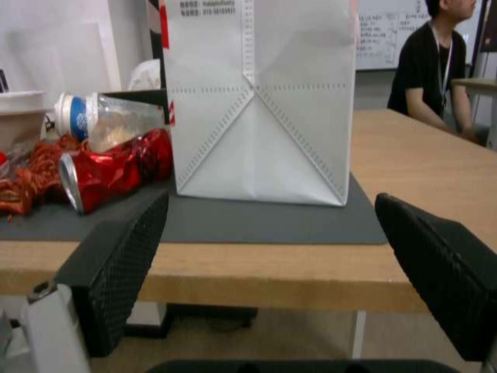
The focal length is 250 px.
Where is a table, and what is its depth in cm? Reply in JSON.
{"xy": [424, 155], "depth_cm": 37.6}
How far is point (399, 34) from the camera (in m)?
2.28
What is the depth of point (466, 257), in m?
0.08
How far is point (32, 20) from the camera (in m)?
0.79
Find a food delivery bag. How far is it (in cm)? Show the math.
Pixel: (259, 104)
Edge pixels: (168, 103), (352, 103)
Size in pixels = 352 - 168 = 184 px
Real size ~ 19.2 cm
Distance from the camera = focal length * real size / size in pixels = 250 * 19.2 / 184 = 26.1 cm
